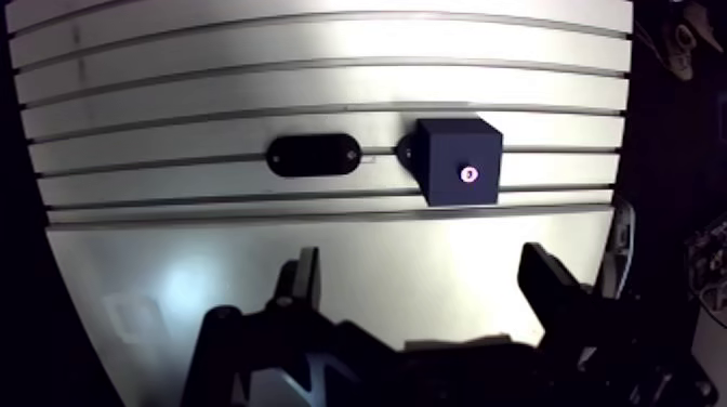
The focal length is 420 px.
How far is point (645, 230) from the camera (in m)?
1.54
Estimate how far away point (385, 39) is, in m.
0.41
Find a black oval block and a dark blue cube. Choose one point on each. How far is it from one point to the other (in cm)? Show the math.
Black oval block: pixel (313, 155), depth ≈ 44.1 cm
Dark blue cube: pixel (460, 162), depth ≈ 39.1 cm
Difference across the image ≈ 14.6 cm
Depth difference = 44.1 - 39.1 = 5.0 cm
Distance = √(difference across the image² + depth difference²) = √(14.6² + 5.0²) = 15.4 cm
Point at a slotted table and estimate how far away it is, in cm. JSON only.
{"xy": [216, 96], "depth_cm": 42.9}
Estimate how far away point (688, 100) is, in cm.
128.0
